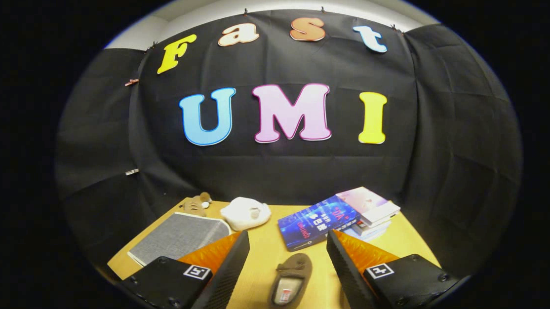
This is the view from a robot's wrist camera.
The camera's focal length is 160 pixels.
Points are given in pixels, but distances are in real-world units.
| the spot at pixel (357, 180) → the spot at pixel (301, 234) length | 50.9 centimeters |
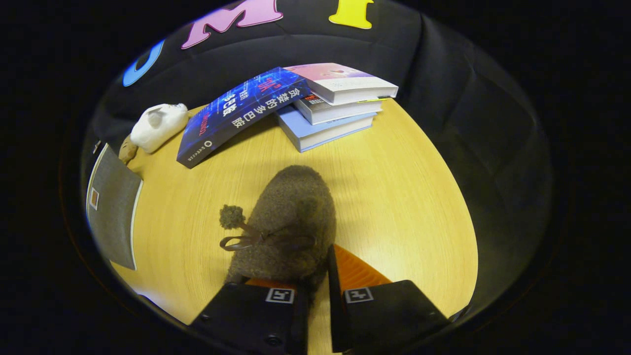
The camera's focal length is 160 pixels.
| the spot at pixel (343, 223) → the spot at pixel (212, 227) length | 17.5 centimeters |
